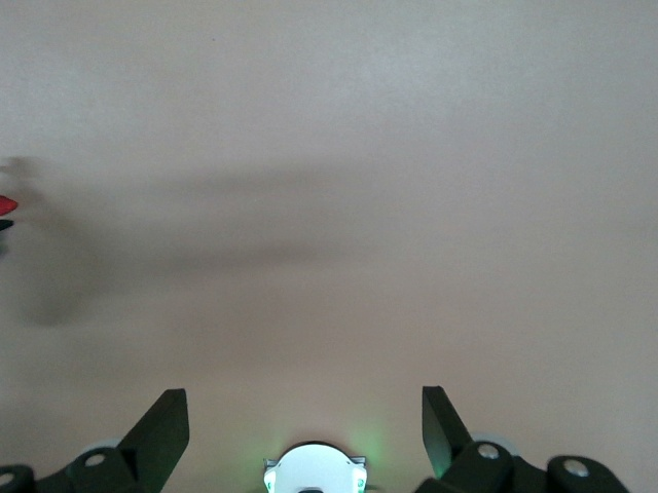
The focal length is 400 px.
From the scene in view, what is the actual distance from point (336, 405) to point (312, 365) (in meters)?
0.093

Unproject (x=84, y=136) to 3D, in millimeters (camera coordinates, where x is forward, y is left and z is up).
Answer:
(552, 346, 157)

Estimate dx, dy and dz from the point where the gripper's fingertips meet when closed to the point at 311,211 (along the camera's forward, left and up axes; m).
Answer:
(0.420, 0.019, 0.114)

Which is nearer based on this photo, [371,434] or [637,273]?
[637,273]

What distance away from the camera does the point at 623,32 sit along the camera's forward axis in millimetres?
499

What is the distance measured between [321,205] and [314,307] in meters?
0.166

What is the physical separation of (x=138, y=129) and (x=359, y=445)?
643 mm

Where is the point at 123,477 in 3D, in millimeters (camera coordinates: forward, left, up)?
(96, 50, -56)

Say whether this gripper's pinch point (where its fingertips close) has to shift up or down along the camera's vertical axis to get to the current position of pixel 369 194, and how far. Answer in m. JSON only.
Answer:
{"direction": "up", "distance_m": 0.137}

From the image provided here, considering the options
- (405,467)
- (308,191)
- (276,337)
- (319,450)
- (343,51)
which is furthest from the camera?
(405,467)

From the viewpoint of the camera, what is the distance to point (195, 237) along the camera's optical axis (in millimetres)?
600

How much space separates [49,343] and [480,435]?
76.8 centimetres

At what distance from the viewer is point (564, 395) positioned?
2.236 feet

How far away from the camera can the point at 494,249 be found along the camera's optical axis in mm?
597

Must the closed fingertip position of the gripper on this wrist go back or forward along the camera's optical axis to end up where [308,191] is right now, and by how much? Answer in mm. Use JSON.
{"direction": "forward", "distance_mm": 410}

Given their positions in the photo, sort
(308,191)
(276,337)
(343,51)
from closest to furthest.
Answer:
1. (343,51)
2. (308,191)
3. (276,337)

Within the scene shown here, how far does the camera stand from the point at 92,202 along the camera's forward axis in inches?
22.99

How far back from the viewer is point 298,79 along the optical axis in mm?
524

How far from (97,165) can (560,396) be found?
832mm

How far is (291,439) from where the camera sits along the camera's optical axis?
725mm

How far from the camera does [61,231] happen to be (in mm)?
600

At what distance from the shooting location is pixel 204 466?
75.4cm

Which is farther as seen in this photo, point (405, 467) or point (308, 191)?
point (405, 467)

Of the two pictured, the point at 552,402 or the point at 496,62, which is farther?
the point at 552,402

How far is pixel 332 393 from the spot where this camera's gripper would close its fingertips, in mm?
561

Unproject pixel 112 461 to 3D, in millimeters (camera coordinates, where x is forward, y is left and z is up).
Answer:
(103, 57, -56)

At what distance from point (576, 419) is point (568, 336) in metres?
0.176
